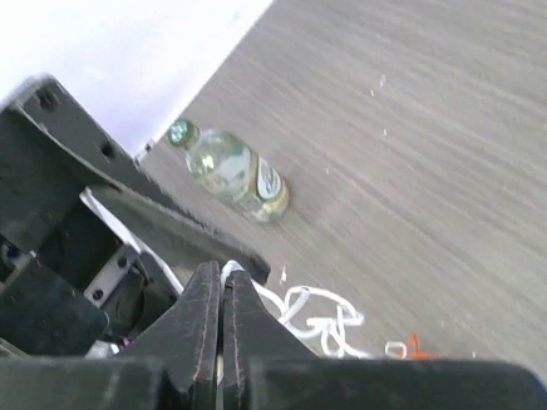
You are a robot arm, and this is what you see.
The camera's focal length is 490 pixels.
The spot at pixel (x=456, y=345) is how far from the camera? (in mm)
421 mm.
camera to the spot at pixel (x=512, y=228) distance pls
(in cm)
43.6 cm.
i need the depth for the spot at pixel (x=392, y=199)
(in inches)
19.7 in.
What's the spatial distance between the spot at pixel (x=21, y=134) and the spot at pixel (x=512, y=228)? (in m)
0.394 m.
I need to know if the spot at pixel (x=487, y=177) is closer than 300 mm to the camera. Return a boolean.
False
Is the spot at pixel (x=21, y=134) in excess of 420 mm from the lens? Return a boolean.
False
